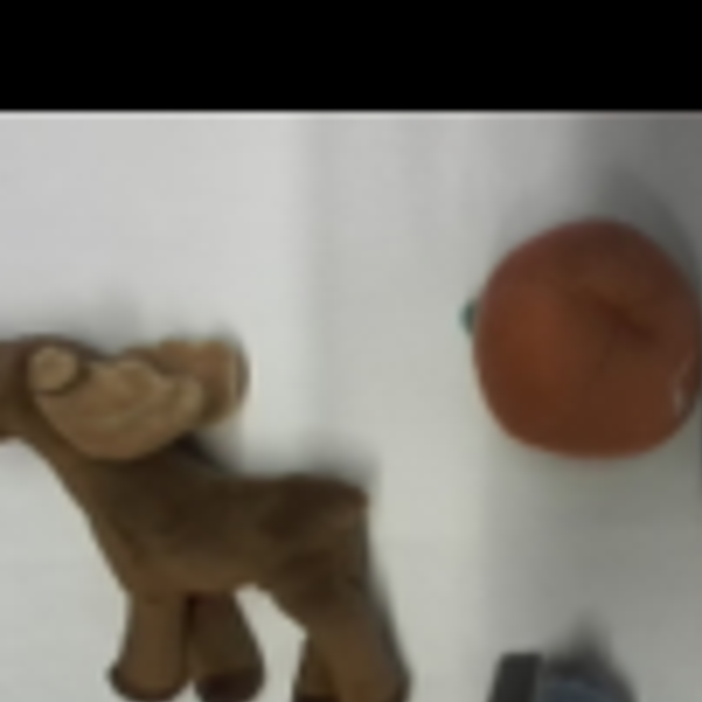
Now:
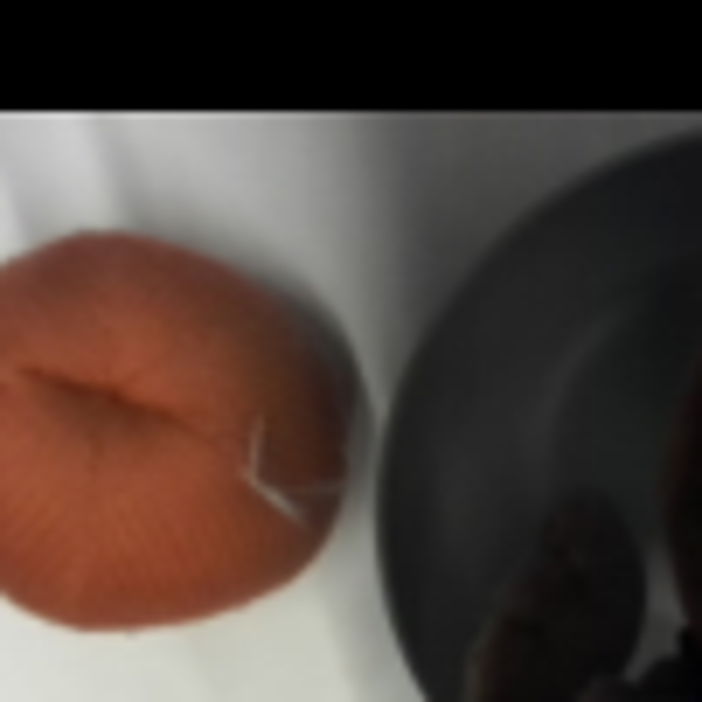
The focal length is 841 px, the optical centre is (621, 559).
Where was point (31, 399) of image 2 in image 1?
[585, 307]
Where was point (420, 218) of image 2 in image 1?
out of view
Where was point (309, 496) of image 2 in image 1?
[689, 404]
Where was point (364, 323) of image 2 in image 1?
out of view
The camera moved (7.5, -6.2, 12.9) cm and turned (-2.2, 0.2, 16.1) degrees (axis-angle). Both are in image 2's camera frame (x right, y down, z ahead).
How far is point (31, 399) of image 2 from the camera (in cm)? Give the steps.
In image 1: (585, 307)
Lens distortion: small
Corrected for the turn = (585, 307) rotated by (2.2, -0.2, -16.1) degrees = (508, 292)
Parallax in x = 508 - 31 = 477 px
Pixels from centre = 508 - 621 = -113 px
Depth = (focal length * move right - pixels from centre * move ahead) / parallax = (841 * 7.5 - (-113) * 12.9) / 477 = (6307.5 - (-1457.7)) / 477 = 7765.2 / 477 = 16.3 cm
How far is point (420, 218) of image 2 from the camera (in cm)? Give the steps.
In image 1: out of view, so can't triangulate
Depth by eye ≈ 21.8 cm
